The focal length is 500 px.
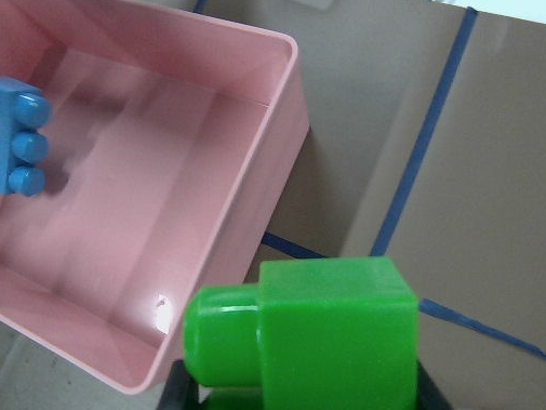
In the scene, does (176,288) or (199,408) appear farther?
(176,288)

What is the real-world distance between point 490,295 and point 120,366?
0.822 ft

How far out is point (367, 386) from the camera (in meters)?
0.123

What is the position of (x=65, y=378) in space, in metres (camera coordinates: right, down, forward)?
(-0.172, 0.144, 0.412)

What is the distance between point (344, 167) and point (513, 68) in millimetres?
148

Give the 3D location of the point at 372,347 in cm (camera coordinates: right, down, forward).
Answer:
(2.4, 3.4, 12.0)

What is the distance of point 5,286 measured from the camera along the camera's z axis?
39.6 centimetres

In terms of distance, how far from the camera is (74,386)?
0.408m

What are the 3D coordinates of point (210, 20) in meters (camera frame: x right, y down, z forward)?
(-0.043, -0.128, 0.346)

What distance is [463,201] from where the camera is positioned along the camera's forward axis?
372 millimetres

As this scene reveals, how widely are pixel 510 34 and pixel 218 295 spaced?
0.368 metres

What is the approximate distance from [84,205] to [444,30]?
344 mm

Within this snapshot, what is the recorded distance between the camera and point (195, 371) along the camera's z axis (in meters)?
0.132

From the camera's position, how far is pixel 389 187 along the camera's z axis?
0.389m

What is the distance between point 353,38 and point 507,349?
0.893 feet

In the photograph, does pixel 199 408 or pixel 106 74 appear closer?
pixel 199 408

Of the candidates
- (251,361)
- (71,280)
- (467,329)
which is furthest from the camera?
(71,280)

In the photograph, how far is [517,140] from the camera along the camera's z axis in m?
0.375

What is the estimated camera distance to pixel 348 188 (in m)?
0.397

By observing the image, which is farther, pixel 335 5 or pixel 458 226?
pixel 335 5

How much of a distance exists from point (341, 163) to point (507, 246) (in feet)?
0.440

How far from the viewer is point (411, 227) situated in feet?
1.233

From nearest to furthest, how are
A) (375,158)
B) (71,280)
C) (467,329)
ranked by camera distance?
(467,329) < (375,158) < (71,280)
